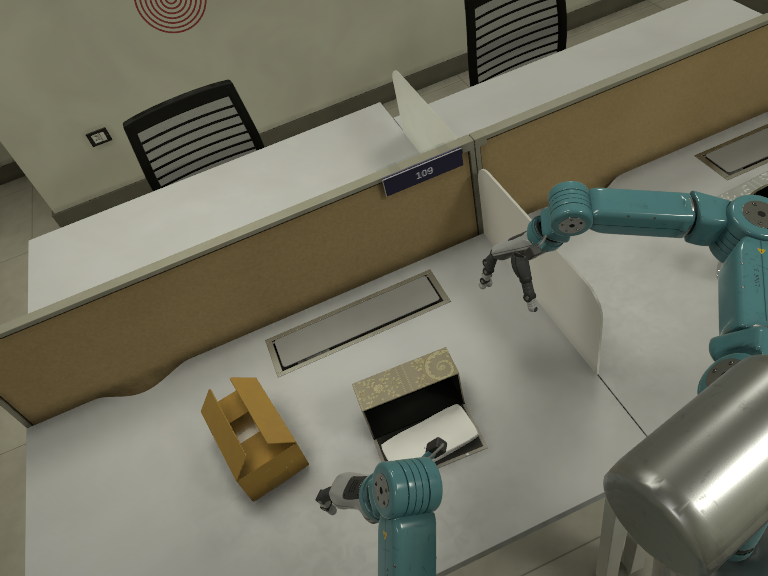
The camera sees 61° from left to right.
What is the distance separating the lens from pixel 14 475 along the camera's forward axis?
2.379 m

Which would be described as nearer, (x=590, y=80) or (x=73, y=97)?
(x=590, y=80)

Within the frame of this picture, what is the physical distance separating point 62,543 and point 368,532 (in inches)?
24.78

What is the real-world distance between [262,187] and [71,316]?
0.761 metres

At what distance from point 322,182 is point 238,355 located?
633 millimetres

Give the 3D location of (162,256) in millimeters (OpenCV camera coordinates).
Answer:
(-628, -89, 1857)

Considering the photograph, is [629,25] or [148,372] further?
[629,25]

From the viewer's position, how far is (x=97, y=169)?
321.3 centimetres

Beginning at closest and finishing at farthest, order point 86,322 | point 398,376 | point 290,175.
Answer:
point 398,376
point 86,322
point 290,175

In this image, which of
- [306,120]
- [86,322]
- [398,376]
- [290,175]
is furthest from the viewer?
[306,120]

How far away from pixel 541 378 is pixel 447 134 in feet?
2.128

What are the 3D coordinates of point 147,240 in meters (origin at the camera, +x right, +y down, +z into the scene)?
(-0.694, -0.139, 1.920)

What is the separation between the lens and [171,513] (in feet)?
4.306

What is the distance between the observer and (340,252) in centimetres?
154.6

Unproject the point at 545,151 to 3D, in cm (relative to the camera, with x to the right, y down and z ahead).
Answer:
(38.9, -32.9, 157.6)

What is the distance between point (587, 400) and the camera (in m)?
1.301

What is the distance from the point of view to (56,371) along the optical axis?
4.808 ft

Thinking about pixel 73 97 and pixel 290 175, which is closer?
pixel 290 175

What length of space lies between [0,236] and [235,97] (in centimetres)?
201.8

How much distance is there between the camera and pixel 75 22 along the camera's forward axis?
276.0 centimetres

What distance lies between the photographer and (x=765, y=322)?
888 mm

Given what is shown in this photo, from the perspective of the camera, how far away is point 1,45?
271.5 cm

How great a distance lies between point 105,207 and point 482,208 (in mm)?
2422
